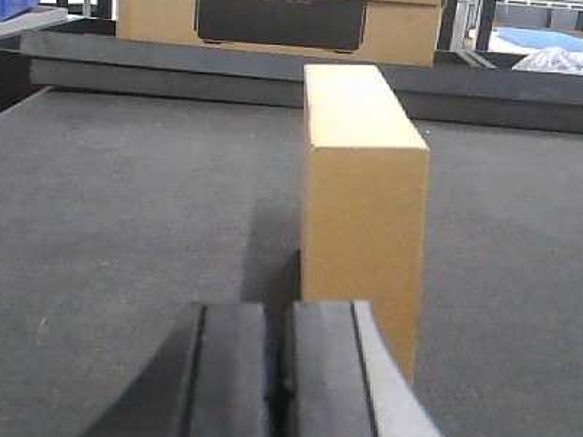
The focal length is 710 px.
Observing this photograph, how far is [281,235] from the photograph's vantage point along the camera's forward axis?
0.62 metres

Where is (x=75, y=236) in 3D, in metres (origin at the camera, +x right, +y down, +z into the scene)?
(-0.173, 0.015, 0.575)

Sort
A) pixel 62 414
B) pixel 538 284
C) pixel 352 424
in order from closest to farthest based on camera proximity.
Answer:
pixel 352 424
pixel 62 414
pixel 538 284

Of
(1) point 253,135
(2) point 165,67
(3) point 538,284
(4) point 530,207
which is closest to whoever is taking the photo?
(3) point 538,284

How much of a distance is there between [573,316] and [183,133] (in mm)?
506

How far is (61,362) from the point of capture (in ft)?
1.37

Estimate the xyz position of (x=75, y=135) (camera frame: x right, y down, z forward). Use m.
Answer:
(-0.254, -0.098, 0.835)

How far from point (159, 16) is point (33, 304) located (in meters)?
0.64

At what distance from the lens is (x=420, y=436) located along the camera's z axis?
89mm

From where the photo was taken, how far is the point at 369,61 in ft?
3.43

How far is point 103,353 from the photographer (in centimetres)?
42.9

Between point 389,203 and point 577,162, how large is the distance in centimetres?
64.5

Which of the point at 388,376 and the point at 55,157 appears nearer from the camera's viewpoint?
the point at 388,376

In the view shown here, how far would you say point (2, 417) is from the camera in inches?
14.55

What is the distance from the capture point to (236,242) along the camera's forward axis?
0.59 m

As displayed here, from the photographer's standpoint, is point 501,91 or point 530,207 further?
point 501,91

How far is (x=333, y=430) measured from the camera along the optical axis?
89 mm

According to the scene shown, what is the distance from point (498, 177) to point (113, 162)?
16.88 inches

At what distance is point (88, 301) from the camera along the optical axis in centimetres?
48.2

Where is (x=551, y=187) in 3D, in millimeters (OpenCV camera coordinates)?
(286, -35, 806)

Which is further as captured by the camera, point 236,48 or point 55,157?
point 236,48

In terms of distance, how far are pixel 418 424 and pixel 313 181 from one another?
247 mm

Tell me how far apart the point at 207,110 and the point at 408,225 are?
0.69 meters
